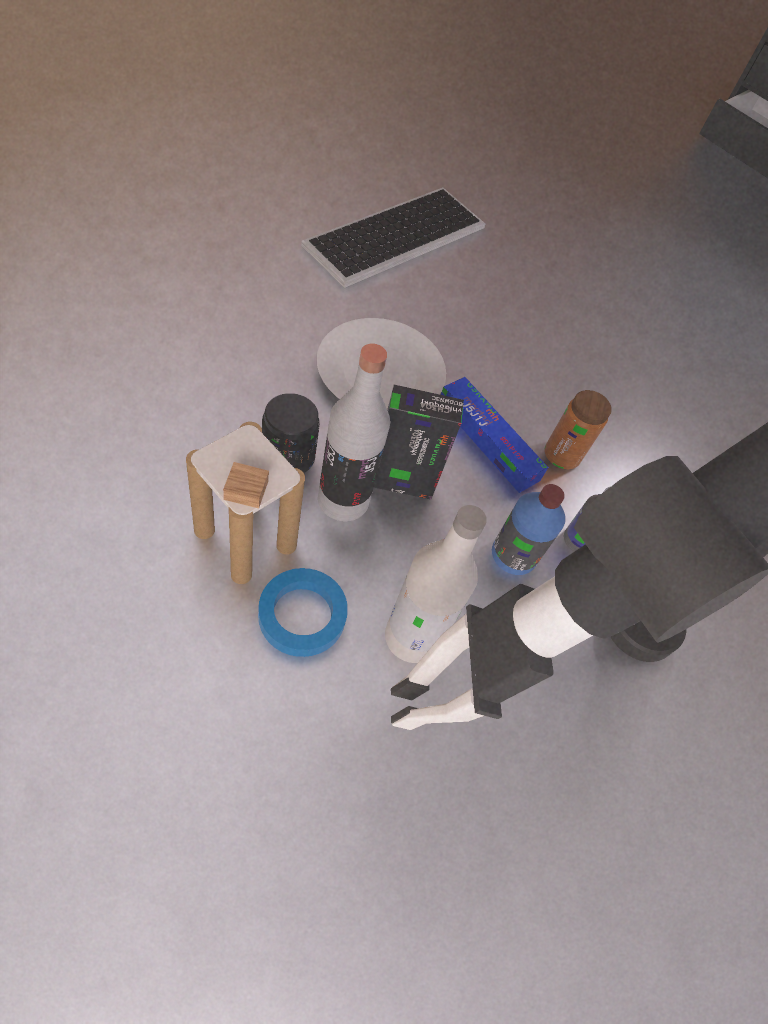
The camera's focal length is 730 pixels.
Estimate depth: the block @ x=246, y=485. 829 mm
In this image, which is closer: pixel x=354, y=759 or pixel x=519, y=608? Pixel x=519, y=608
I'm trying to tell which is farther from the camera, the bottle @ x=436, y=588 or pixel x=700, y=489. The bottle @ x=436, y=588
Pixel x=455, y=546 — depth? 742 mm
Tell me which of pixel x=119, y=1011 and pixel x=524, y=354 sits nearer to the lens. Pixel x=119, y=1011
